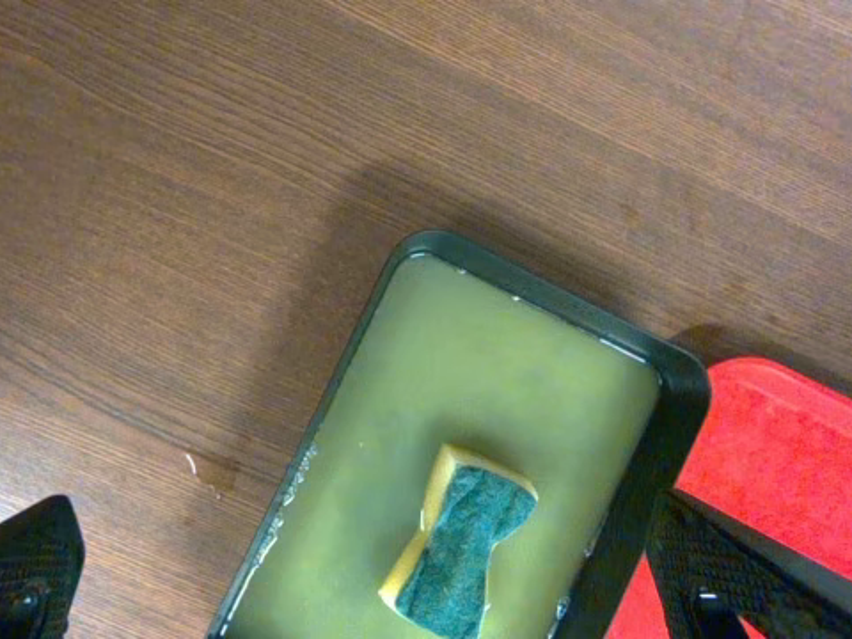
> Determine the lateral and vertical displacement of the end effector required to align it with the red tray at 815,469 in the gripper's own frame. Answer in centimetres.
right 27.0, then down 16.0
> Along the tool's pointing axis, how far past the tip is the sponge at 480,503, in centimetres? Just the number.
16.0
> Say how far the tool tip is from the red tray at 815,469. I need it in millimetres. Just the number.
373
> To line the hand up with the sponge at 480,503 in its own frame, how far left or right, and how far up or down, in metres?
right 0.058, then down 0.148
